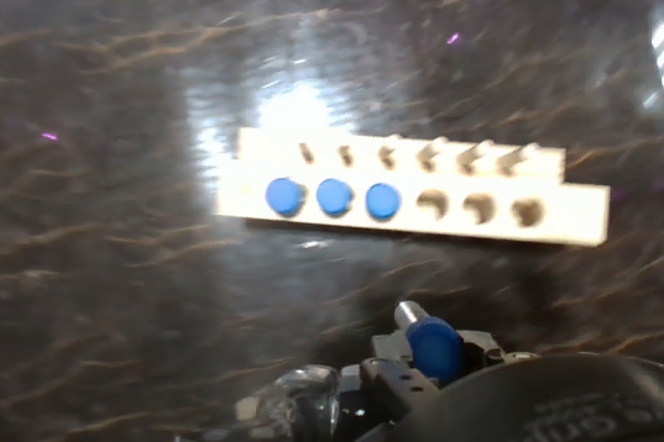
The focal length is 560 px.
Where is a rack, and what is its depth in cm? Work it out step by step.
Position in the image: (573, 210)
Edge pixels: (225, 168), (608, 198)
Span in pixels = sqrt((608 - 225)**2 + (198 - 168)**2) = 384 px
Physical span ~ 23.4 cm
Depth = focal length * physical span / span in pixels = 560 * 23.4 / 384 = 34.1 cm
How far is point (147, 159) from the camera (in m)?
0.421
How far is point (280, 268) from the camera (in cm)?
42.5
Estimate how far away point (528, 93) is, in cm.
42.6
